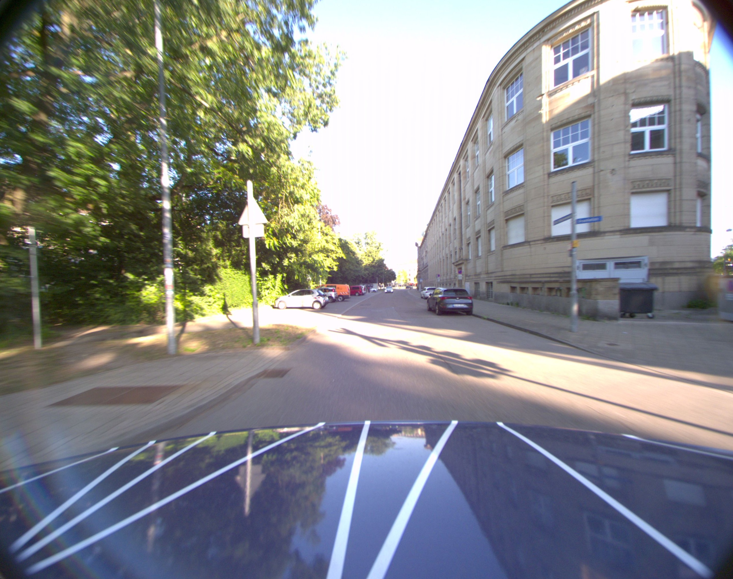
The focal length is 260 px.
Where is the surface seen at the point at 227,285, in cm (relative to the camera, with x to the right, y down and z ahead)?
(-830, -43, 1519)

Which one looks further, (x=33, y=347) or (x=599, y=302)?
(x=599, y=302)

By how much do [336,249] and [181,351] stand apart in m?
28.4

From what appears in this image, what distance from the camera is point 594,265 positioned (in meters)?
13.2

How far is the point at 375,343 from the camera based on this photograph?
7.95 meters

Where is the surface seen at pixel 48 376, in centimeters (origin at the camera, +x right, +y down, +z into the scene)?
(-609, 160, 491)

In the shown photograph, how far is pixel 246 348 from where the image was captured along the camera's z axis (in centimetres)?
686

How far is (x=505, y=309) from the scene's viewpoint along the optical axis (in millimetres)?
15833

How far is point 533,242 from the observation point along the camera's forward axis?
15128 mm

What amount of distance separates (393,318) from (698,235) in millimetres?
15206

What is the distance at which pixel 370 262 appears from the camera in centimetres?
7662

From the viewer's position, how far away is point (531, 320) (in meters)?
11.0

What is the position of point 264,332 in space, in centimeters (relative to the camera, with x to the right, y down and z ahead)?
(-380, 147, 946)

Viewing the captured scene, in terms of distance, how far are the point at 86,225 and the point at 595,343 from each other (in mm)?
13805

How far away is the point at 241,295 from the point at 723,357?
19178 millimetres

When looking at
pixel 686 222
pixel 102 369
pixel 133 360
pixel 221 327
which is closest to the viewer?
pixel 102 369

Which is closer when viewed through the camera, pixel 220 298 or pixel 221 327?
pixel 221 327

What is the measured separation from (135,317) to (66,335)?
6.28ft

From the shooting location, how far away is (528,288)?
13.6 metres

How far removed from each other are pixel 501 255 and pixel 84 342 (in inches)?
817

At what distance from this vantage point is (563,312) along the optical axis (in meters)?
10.7

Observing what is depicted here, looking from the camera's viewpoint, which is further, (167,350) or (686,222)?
(686,222)

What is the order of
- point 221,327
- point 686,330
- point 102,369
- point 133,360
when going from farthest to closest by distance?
point 221,327, point 686,330, point 133,360, point 102,369
